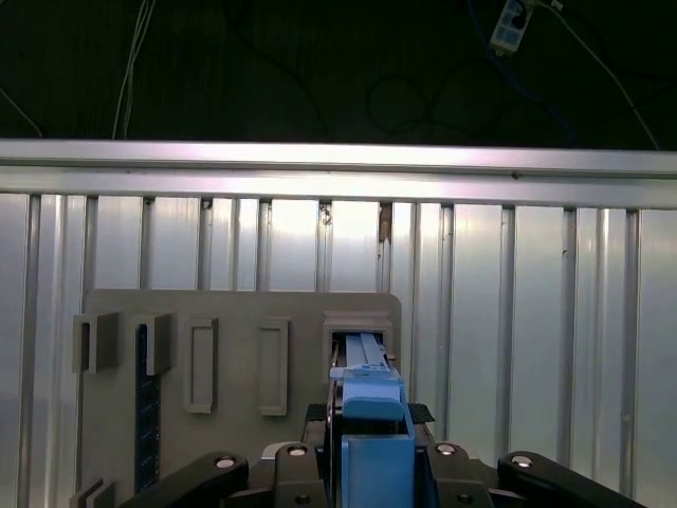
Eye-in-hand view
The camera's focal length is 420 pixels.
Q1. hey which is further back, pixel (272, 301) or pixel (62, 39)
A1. Pixel (62, 39).

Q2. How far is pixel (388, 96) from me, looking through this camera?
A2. 111.7 centimeters.

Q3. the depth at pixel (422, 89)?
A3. 111.3 centimeters.

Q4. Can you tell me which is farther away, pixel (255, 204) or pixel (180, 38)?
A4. Pixel (180, 38).

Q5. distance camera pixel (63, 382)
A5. 28.1 centimeters.

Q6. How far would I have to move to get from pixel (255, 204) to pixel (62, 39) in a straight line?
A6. 128.7 centimeters.

